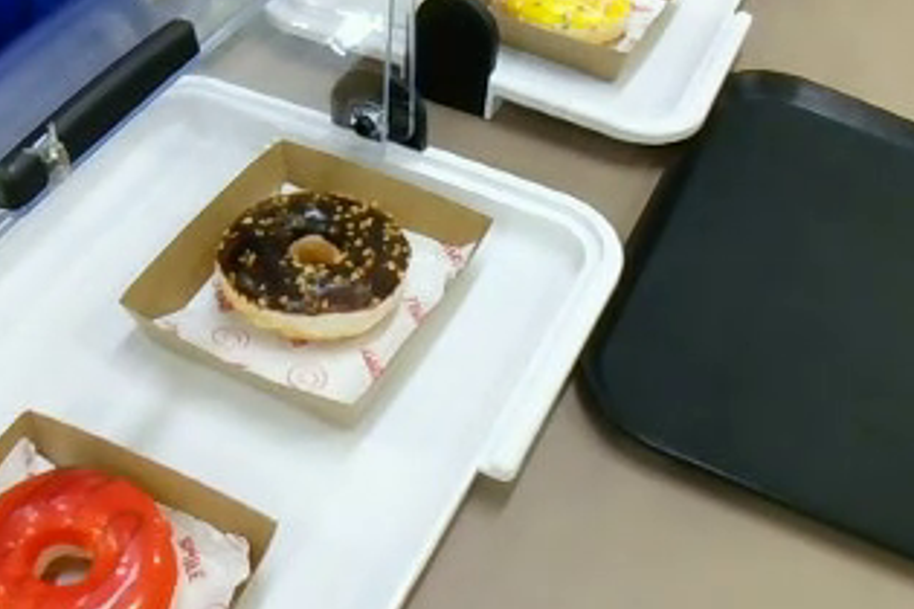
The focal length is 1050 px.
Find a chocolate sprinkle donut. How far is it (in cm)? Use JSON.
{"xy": [306, 253], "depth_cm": 52.0}
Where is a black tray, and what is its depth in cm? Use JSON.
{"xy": [834, 332], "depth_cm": 54.5}
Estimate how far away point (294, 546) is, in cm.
44.2
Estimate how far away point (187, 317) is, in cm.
51.2
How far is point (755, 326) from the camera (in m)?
0.544
